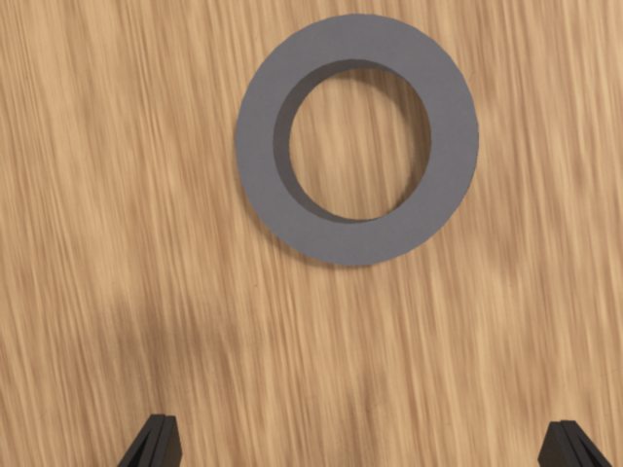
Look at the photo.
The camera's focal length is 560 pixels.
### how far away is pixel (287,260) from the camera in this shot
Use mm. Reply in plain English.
Maybe 301 millimetres.

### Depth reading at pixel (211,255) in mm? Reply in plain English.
Its depth is about 315 millimetres.

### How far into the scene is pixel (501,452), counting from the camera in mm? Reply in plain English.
Maybe 278 millimetres.

